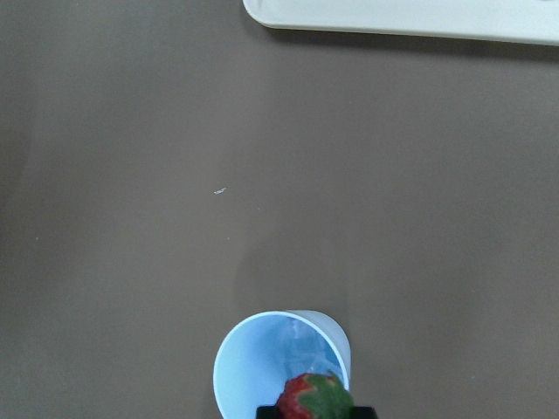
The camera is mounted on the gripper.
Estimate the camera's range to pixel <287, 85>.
About 12.9 in
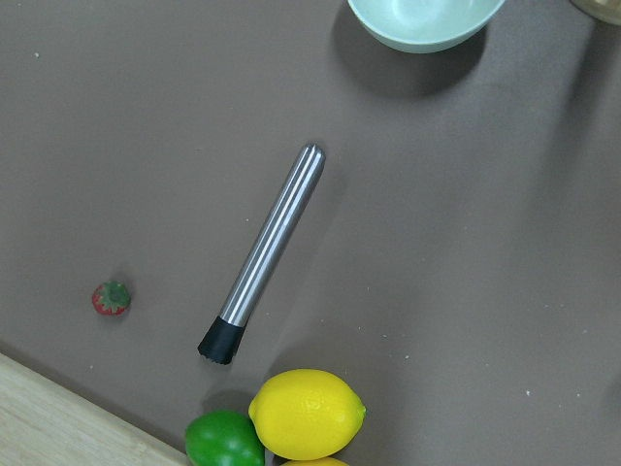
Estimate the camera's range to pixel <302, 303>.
About 15.7 in
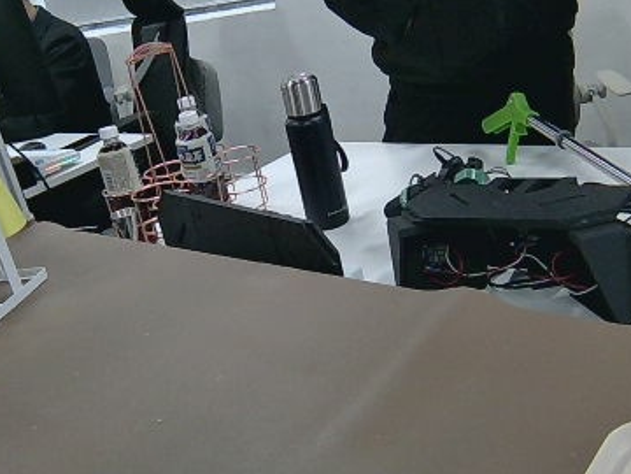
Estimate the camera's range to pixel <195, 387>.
About 28.9 in
